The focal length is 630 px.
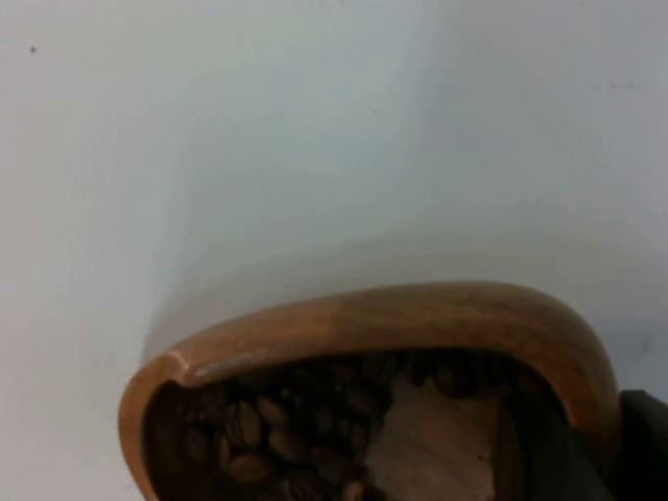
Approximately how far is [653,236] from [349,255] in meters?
0.062

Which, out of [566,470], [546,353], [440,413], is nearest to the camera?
[566,470]

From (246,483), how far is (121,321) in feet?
0.147

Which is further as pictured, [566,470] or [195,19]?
[195,19]

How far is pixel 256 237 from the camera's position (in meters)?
0.137

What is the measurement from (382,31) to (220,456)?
0.096 metres

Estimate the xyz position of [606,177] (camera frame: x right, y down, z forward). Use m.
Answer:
(0.056, -0.018, 0.131)

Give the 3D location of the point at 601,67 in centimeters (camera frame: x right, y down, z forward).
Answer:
(5.4, -4.0, 12.9)

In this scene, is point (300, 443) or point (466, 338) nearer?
point (466, 338)

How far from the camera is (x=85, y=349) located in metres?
0.142

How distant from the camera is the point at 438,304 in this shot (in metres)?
0.119

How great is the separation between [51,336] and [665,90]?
0.139 metres

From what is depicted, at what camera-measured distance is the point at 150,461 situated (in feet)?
0.438

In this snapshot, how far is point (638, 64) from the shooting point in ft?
0.421

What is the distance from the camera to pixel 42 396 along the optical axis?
144 millimetres

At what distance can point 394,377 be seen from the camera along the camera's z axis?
0.135 m

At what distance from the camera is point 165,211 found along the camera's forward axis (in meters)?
0.138

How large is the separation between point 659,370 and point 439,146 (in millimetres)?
65

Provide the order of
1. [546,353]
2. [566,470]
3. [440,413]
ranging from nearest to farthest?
[566,470] → [546,353] → [440,413]

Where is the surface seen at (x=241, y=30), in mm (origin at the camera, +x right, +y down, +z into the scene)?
(-19, -50, 134)

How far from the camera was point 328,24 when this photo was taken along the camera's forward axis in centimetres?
13.2

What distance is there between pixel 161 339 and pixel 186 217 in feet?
0.091

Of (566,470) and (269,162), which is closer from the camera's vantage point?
(566,470)
